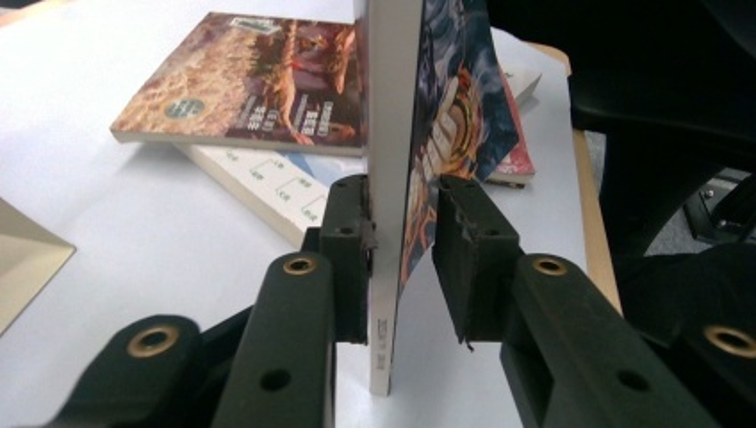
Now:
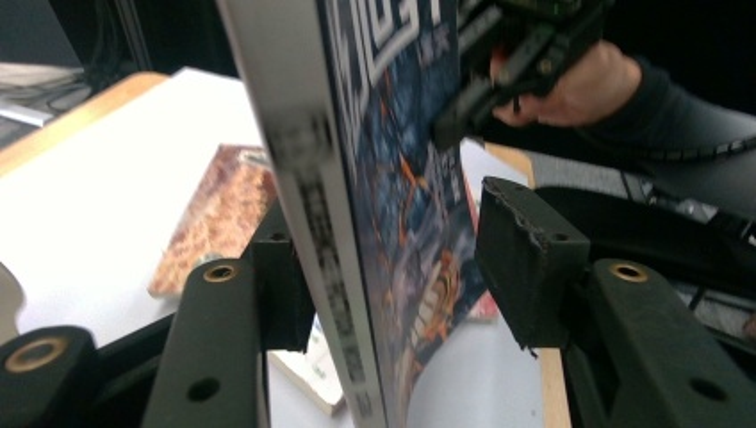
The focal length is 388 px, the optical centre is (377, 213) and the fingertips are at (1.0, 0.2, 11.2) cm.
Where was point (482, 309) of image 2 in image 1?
[513, 165]
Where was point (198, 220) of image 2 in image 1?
[177, 71]
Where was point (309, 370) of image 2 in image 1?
[273, 196]
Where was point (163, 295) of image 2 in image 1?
[127, 134]
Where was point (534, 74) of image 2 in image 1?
out of view
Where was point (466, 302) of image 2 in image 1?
[492, 152]
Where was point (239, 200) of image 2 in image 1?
[227, 56]
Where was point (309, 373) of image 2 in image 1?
[273, 199]
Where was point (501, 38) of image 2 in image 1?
out of view
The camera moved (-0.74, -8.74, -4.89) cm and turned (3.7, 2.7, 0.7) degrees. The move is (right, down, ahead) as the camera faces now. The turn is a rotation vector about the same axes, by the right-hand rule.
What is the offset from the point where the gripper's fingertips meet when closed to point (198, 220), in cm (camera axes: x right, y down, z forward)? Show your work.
Same point in image 1: (177, 71)
Lens distortion: small
With the camera's turn undone = (177, 71) rotated by (-3.7, -2.7, -0.7) degrees = (156, 98)
Parallax in y = 98 - 220 = -122 px
Pixels from centre = 98 - 213 = -115 px
Depth = (focal length * move down - pixels from centre * move ahead) / parallax = (388 * (-8.74) - (-115) * (-4.89)) / (-122) = (-3391.12 - 562.35) / (-122) = -3953.47 / (-122) = 32.4 cm
Right of the camera = (x - centre x) * depth / focal length = (198 - 377) * 32.4 / 388 = -14.9 cm
Down from the camera = (y - centre y) * depth / focal length = (220 - 213) * 32.4 / 388 = 0.6 cm
From the fingertips = (right, down, depth) - fingertips = (-14.9, 0.6, 32.4) - (1.0, 0.2, 11.2) = (-15.9, 0.4, 21.2) cm
Is that point where the fingertips would close? no
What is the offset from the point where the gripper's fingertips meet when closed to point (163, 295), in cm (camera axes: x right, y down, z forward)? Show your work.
Same point in image 1: (127, 134)
Lens distortion: small
With the camera's turn undone = (127, 134) rotated by (-3.7, -2.7, -0.7) degrees = (102, 161)
Parallax in y = 161 - 295 = -134 px
Pixels from centre = 161 - 213 = -52 px
Depth = (focal length * move down - pixels from centre * move ahead) / parallax = (388 * (-8.74) - (-52) * (-4.89)) / (-134) = (-3391.12 - 254.28) / (-134) = -3645.4 / (-134) = 27.2 cm
Right of the camera = (x - centre x) * depth / focal length = (163 - 377) * 27.2 / 388 = -15.0 cm
Down from the camera = (y - centre y) * depth / focal length = (295 - 213) * 27.2 / 388 = 5.7 cm
From the fingertips = (right, down, depth) - fingertips = (-15.0, 5.7, 27.2) - (1.0, 0.2, 11.2) = (-16.0, 5.5, 16.0) cm
Is that point where the fingertips would close? no
